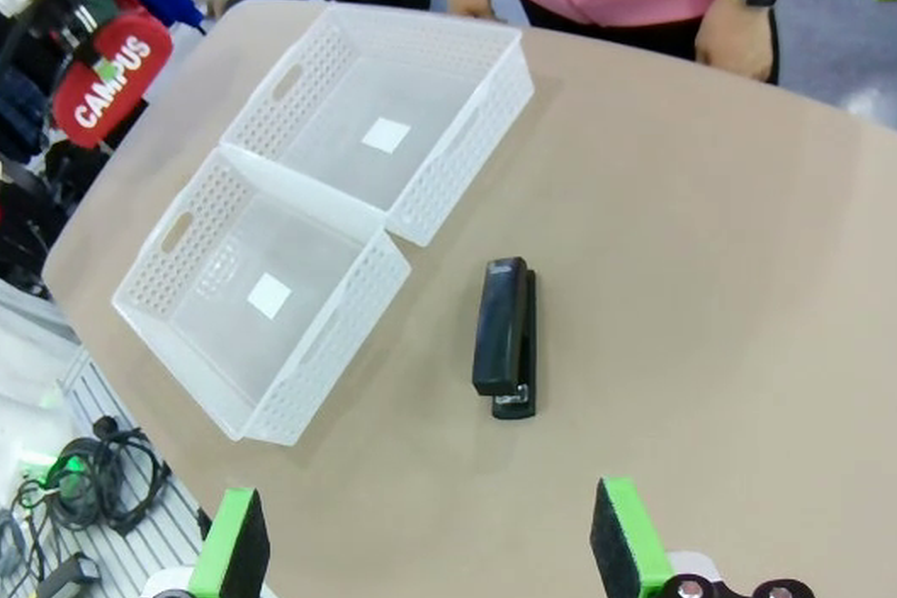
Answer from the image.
Okay, and how long is the black stapler? -> 11.9 cm
